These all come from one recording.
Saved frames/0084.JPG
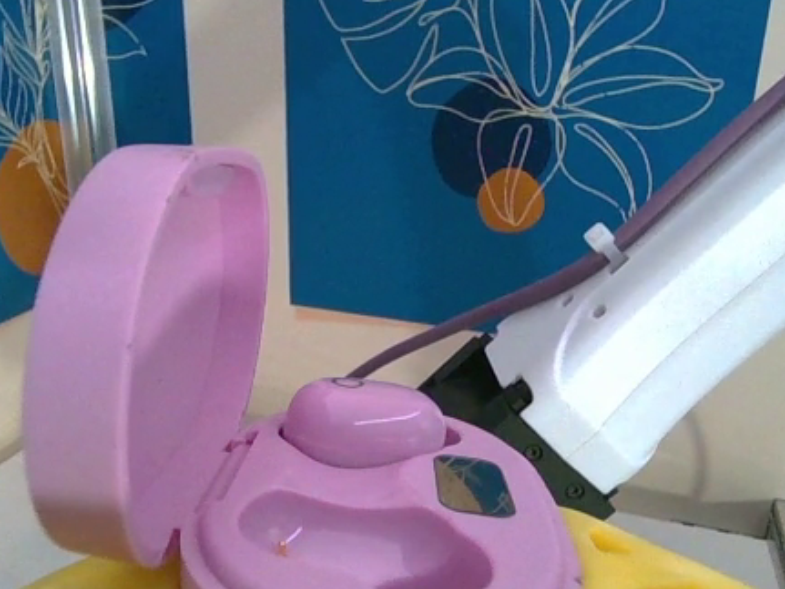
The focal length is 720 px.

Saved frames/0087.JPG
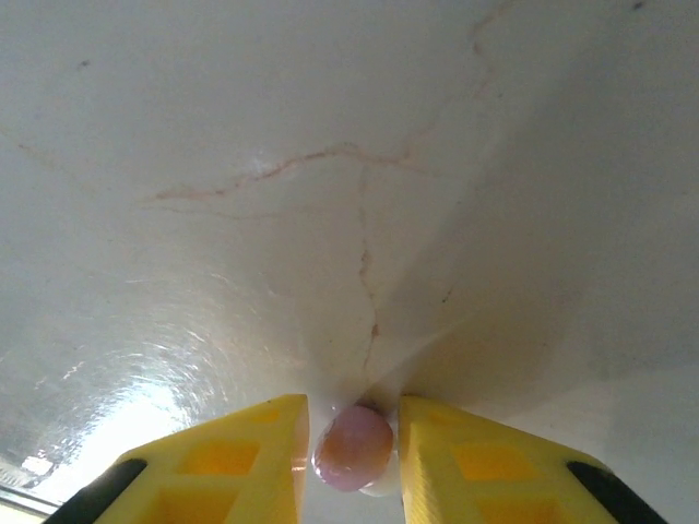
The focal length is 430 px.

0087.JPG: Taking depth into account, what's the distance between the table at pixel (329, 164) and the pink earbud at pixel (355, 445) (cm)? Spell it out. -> six centimetres
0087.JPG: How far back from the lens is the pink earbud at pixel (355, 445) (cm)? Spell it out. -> nine centimetres
